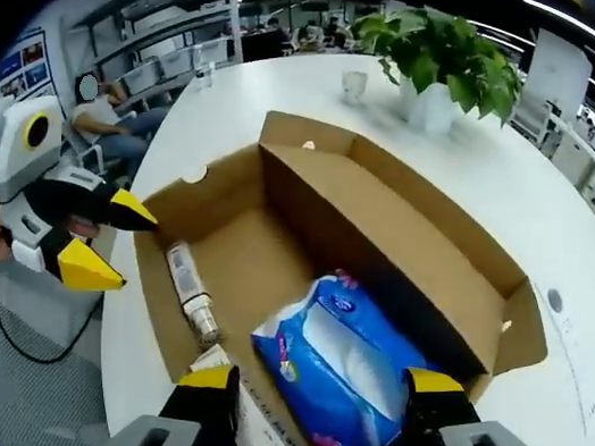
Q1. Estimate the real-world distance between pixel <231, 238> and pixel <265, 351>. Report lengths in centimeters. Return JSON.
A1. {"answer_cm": 15.2}

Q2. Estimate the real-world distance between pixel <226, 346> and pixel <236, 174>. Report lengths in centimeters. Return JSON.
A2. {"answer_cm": 17.9}

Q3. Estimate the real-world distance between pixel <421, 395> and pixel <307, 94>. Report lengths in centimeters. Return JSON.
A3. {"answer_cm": 71.6}

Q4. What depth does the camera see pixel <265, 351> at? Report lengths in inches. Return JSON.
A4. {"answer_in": 6.3}

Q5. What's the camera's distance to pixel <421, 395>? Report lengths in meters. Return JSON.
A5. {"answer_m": 0.061}

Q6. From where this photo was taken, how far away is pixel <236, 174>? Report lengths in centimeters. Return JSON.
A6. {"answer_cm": 25.9}

